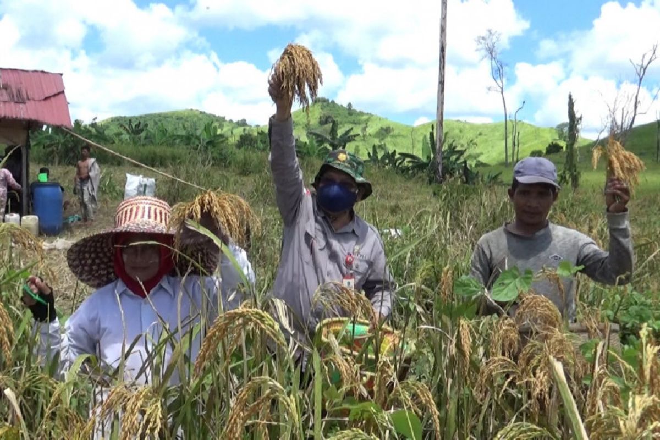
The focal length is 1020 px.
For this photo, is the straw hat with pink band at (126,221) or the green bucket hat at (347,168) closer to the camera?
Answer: straw hat with pink band
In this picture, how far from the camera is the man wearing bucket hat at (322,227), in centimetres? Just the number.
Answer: 423.1
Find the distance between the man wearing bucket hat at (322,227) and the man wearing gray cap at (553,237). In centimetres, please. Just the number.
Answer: 94.4
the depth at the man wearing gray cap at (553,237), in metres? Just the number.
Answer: 4.150
